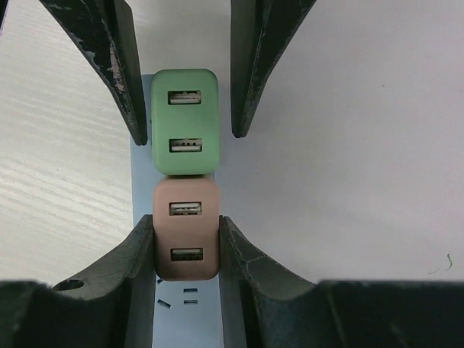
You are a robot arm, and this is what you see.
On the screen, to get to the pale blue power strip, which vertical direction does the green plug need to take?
down
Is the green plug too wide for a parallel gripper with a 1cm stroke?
yes
